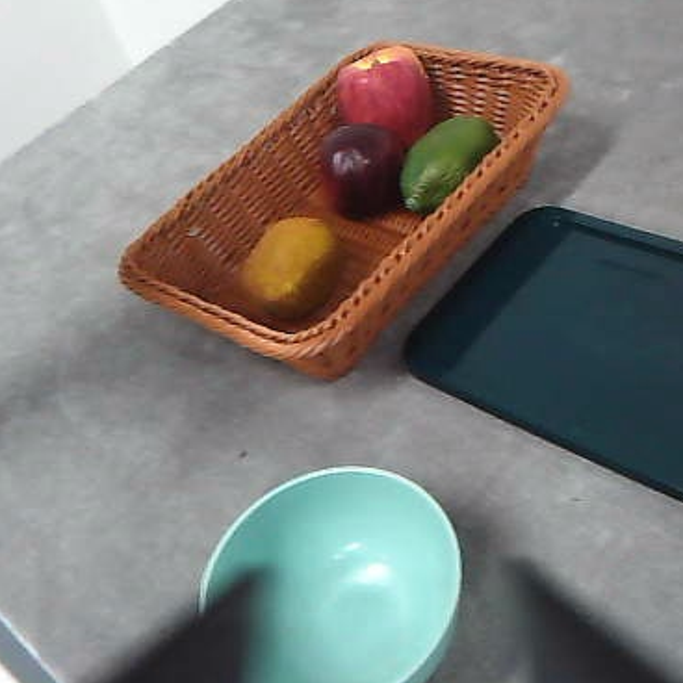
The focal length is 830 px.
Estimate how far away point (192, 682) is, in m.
0.088
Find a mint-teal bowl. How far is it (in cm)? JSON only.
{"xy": [338, 592], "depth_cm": 41.6}
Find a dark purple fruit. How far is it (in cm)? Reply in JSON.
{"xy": [360, 166], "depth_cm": 56.1}
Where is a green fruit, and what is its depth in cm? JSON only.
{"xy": [444, 158], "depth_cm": 54.5}
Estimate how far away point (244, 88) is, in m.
0.786
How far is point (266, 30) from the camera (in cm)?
85.4
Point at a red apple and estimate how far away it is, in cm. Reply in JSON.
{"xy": [388, 88], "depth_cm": 58.9}
